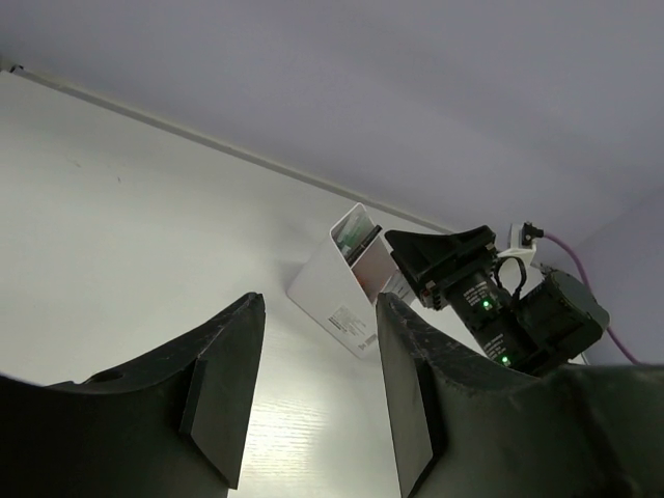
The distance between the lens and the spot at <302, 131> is 28.1 in.
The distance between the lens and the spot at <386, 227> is 30.8 in.
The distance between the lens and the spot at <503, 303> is 16.6 in.
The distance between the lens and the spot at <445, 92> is 26.5 in.
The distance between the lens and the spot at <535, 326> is 15.4 in.
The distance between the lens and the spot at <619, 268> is 35.3 in.
